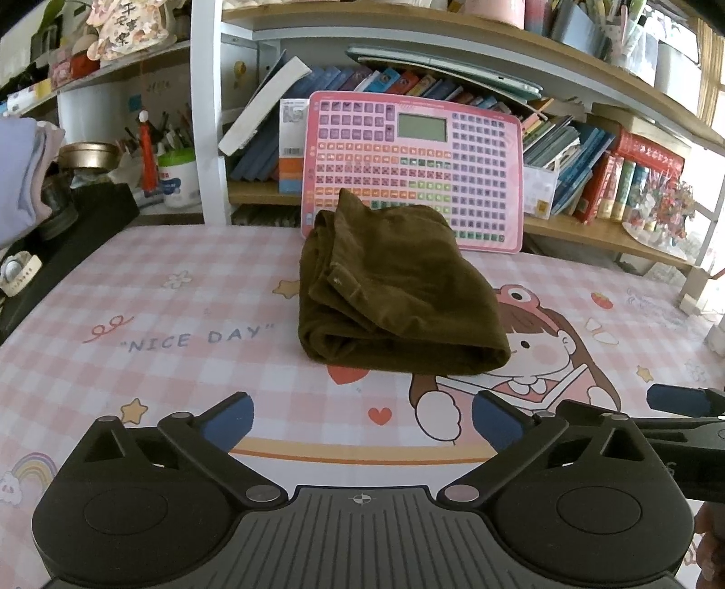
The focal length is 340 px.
If you measured from the camera, how much farther would point (598, 96) be than point (216, 386) (inches)? 7.8
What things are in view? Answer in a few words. Folded garment, pink board, books, shelves, patterned table cover, gripper
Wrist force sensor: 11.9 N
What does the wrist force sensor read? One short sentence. The wrist force sensor reads 11.9 N.
Give the depth of the dark olive-brown garment at (399, 290) relative to the camera. [inches] 10.7
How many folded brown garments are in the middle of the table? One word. One
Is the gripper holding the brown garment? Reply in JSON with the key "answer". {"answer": "no"}
